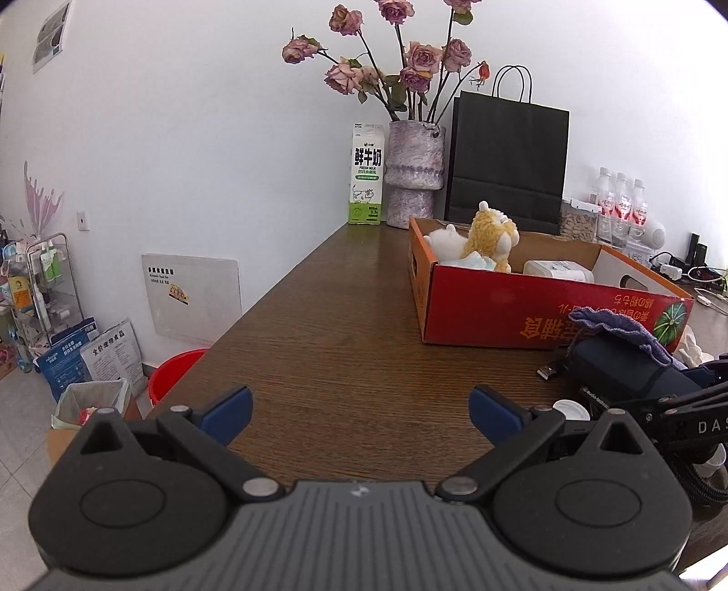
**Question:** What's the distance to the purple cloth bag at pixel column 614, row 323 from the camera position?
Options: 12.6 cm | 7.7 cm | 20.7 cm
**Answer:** 20.7 cm

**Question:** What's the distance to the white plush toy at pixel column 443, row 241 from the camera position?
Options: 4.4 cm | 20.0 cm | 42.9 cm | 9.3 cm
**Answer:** 42.9 cm

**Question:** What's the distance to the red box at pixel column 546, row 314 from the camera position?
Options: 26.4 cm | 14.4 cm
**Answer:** 26.4 cm

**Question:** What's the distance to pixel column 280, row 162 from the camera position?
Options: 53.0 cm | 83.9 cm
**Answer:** 83.9 cm

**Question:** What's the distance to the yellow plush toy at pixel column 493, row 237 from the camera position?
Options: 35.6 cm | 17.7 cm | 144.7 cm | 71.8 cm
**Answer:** 35.6 cm

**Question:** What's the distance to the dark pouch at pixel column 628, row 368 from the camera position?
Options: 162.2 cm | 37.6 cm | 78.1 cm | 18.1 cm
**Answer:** 18.1 cm

